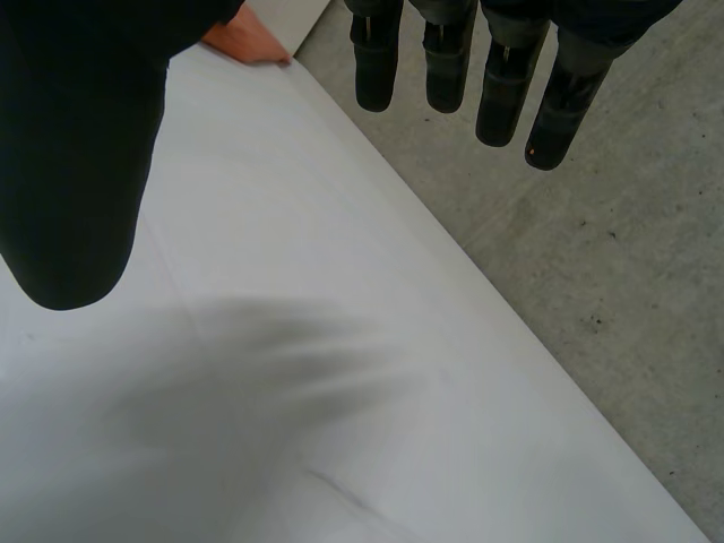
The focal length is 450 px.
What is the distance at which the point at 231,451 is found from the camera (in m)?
0.18

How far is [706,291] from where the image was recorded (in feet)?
1.74

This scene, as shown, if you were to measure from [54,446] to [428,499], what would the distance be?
174mm

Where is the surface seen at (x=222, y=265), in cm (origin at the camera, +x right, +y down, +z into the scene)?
(-7.7, -0.1, 25.4)

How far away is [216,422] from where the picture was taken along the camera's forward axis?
0.594ft

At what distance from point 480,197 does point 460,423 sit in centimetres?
46.8

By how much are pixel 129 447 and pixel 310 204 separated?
0.28 meters

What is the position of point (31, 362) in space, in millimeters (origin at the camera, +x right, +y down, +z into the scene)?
(-110, 32, 149)

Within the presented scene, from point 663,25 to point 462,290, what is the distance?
17.27 inches

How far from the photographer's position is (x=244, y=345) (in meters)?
0.22

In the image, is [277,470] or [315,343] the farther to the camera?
[315,343]

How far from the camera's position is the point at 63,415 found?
0.14m

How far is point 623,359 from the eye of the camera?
574 millimetres

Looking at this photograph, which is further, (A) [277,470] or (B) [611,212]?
(B) [611,212]

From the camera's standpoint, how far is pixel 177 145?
0.32 m

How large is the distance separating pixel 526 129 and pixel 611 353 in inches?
13.43

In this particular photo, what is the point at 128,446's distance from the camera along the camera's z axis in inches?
5.96

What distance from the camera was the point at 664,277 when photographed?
555 millimetres

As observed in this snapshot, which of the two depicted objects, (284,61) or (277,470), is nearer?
(277,470)

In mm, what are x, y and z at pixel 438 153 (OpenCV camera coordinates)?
(135, -193, 750)

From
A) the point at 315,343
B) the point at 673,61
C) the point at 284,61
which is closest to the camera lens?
the point at 315,343

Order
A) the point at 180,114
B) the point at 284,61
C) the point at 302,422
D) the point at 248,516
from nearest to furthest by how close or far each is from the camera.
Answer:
the point at 248,516
the point at 302,422
the point at 180,114
the point at 284,61

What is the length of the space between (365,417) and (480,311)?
0.32 m
